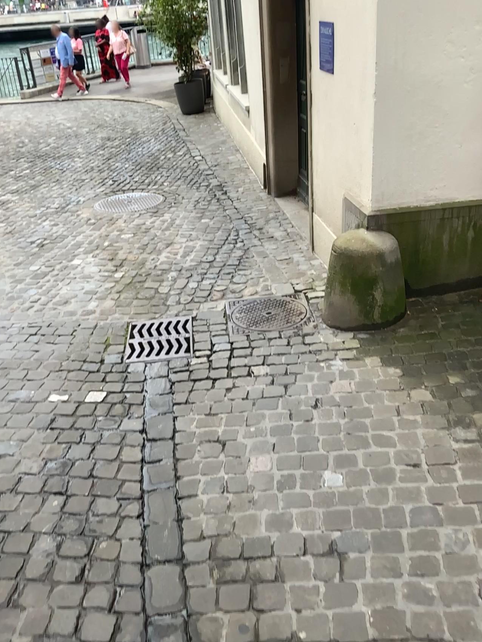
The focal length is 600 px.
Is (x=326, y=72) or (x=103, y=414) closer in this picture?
(x=103, y=414)

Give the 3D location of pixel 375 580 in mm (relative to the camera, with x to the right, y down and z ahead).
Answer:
(398, 772, 1808)

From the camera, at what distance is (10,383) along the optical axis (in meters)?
3.09

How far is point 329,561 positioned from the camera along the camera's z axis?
1882 millimetres

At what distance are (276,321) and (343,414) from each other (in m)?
1.06

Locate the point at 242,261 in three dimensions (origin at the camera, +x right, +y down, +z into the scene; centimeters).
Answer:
(1, -44, 444)

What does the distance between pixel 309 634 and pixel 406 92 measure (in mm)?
2477

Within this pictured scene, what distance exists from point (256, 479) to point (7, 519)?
0.90m

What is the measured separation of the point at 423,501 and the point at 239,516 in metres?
0.63

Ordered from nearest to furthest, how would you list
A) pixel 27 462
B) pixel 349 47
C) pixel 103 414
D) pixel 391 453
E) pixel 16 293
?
pixel 391 453
pixel 27 462
pixel 103 414
pixel 349 47
pixel 16 293

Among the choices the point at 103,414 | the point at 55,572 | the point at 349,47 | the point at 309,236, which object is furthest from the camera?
the point at 309,236

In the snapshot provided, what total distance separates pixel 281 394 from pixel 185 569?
105 centimetres

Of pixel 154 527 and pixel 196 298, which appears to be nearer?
pixel 154 527

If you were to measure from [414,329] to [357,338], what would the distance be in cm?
30

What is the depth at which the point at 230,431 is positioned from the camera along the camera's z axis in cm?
258

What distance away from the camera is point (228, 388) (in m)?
2.91

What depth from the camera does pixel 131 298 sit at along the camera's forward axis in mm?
3981

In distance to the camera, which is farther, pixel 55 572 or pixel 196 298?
pixel 196 298

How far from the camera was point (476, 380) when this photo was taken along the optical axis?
2705mm

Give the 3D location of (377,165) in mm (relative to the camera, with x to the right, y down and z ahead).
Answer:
(723, -820, 3158)

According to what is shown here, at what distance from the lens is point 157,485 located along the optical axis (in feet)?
7.62

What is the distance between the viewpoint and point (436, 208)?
3.31 metres

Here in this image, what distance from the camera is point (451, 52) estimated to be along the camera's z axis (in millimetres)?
2927
